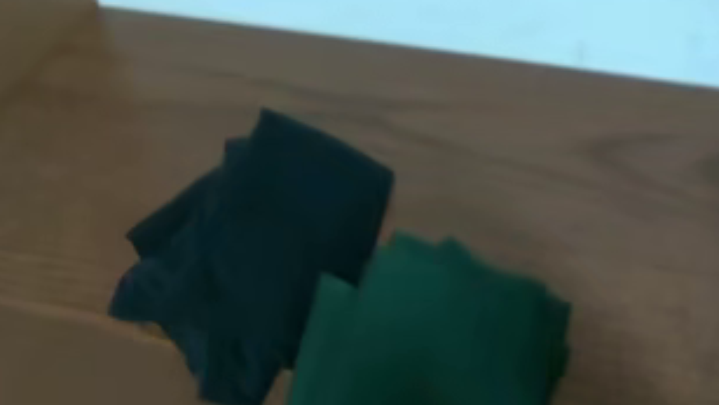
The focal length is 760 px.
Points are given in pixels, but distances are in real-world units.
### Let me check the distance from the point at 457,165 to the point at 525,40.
148 millimetres.

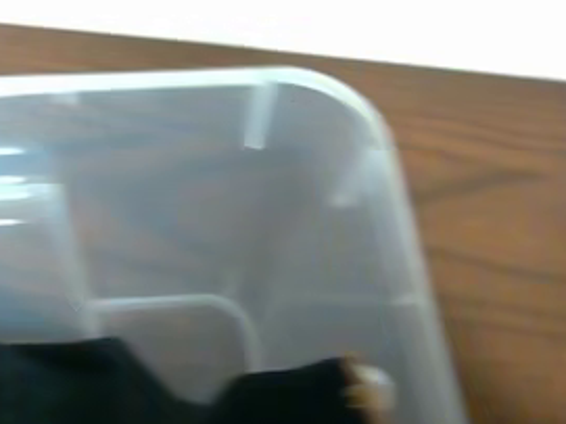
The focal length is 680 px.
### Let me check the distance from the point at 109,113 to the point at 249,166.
48 millimetres.

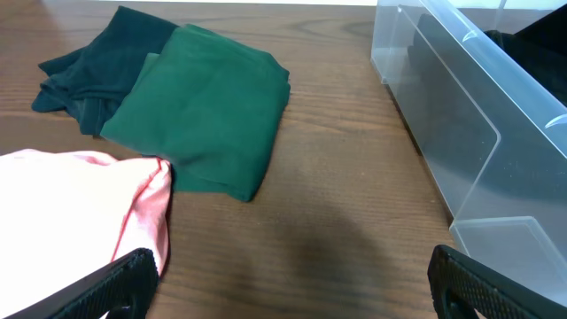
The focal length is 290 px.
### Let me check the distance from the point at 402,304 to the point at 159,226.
185 millimetres.

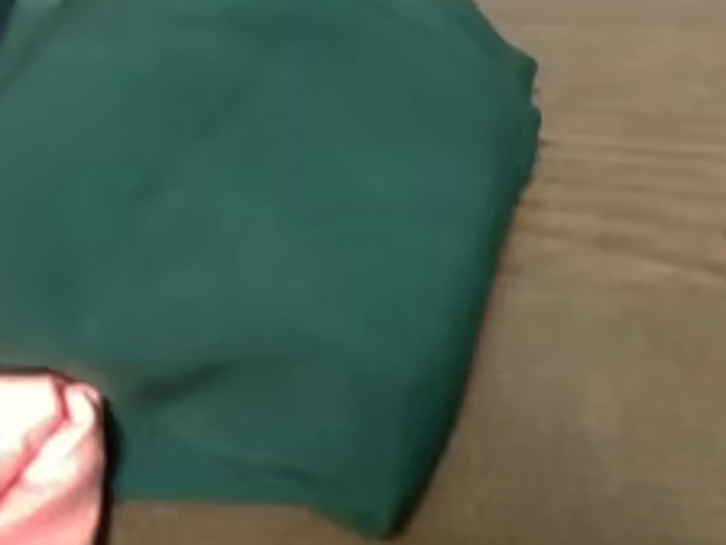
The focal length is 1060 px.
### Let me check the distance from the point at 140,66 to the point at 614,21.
214 millimetres.

